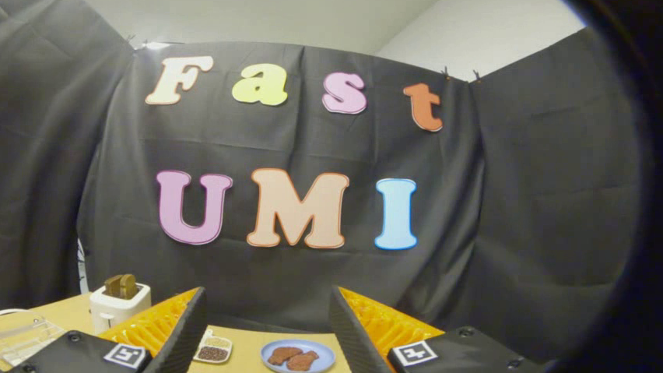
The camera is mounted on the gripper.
The distance between the lens and point (152, 66) is 34.4 inches.
Point (282, 170) lies at a distance from point (302, 5) of about 72.1 inches.
The camera sees point (408, 292) at a depth of 32.7 inches.
Along the depth axis, point (206, 20) lies beyond point (282, 170) by 27.0 inches.
Measured in 3D, the distance from point (116, 225) to point (201, 274) is 16.2 inches.
